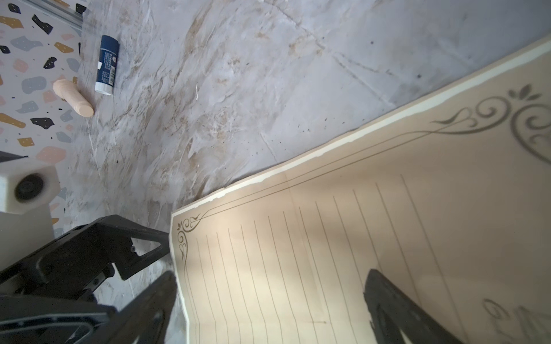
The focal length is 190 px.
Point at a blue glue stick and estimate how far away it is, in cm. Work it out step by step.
Position in the image: (110, 44)
Edges: (103, 93), (111, 37)
Apparent span = sqrt((111 - 103)^2 + (93 - 37)^2) = 57 px
Actual span ≈ 10.0 cm
Depth = focal length * actual span / apparent span = 190 * 10.0 / 57 = 33.3 cm
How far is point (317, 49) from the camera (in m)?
0.132
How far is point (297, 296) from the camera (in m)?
0.126
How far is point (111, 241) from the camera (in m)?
0.201
